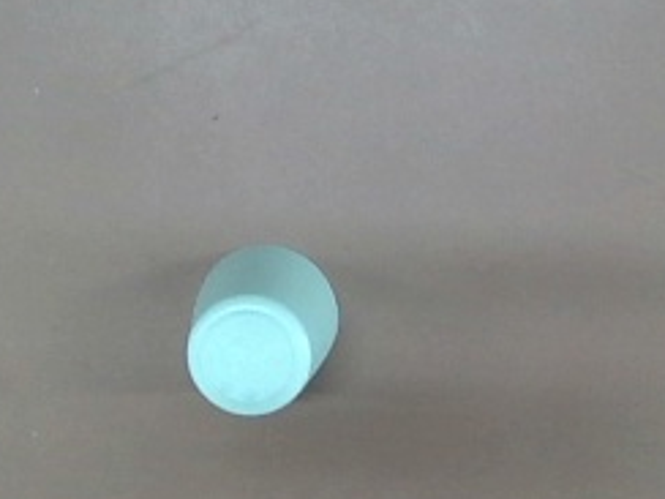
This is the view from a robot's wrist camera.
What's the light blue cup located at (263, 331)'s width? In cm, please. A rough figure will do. 6 centimeters.
